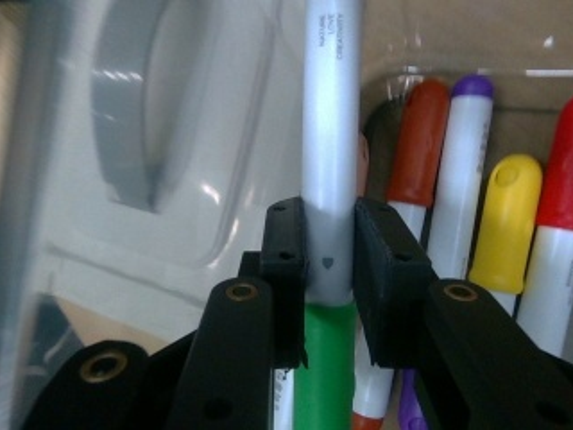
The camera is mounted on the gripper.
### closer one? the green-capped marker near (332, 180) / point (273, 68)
green-capped marker near (332, 180)

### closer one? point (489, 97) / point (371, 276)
point (371, 276)

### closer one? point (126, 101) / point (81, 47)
point (126, 101)

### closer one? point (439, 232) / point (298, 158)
point (439, 232)

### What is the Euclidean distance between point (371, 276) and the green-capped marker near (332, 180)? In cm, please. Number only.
2.7

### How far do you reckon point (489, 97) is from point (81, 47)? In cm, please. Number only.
20.7

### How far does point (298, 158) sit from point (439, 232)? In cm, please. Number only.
6.8

